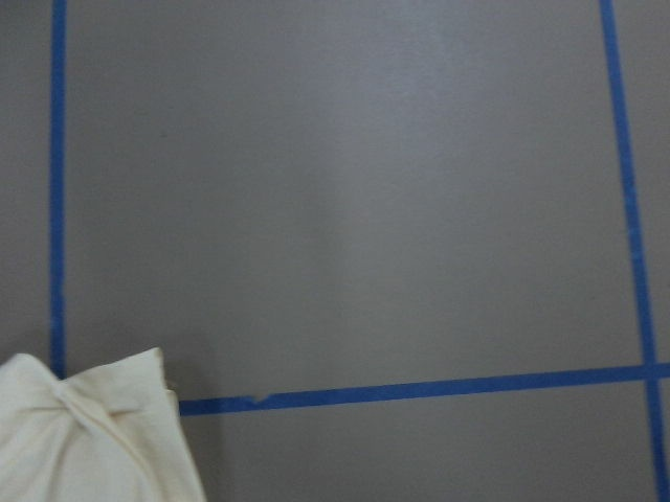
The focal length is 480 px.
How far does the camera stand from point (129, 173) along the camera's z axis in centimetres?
33.7

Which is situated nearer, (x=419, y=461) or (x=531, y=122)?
(x=419, y=461)

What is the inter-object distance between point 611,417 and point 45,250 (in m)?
0.399

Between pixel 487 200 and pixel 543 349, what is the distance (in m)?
0.109

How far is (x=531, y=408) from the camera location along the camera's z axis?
323 millimetres

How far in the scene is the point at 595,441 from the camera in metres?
0.321

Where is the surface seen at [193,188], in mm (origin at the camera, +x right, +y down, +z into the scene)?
(-99, -42, 336)

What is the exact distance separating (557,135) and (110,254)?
1.063ft

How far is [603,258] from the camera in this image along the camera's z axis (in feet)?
1.103

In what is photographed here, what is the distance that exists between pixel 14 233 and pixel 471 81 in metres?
0.338

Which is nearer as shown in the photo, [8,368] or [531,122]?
[8,368]

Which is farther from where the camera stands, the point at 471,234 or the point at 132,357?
the point at 471,234

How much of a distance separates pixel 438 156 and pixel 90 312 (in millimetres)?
261

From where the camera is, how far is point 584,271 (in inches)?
13.18

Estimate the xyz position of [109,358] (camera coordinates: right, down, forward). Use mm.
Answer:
(-151, 73, 323)

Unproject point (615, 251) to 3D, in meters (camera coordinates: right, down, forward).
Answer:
(0.194, 0.001, 0.337)

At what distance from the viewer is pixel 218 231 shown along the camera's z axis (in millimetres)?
333

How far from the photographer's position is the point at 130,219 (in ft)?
1.092

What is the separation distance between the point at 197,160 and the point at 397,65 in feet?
0.521

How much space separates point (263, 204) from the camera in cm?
33.6

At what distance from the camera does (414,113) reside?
0.346 m
